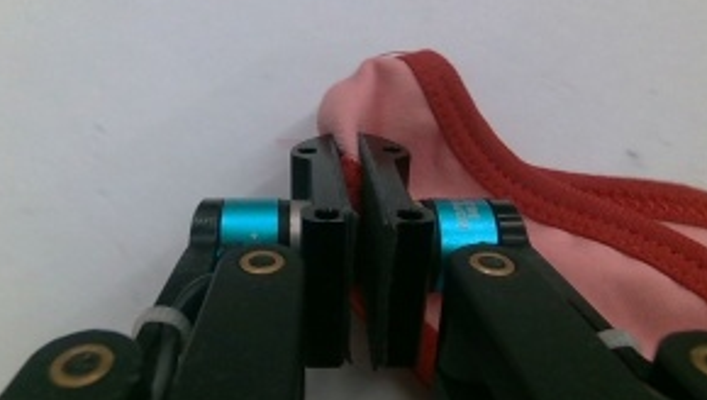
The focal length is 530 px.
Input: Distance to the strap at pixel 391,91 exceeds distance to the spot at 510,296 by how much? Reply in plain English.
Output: Depth difference is 4.5 cm.
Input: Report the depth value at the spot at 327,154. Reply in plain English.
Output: Estimated at 9.8 cm.
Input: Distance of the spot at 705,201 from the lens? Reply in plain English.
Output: About 12.2 cm.
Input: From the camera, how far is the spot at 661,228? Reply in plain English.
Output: About 10.3 cm from the camera.
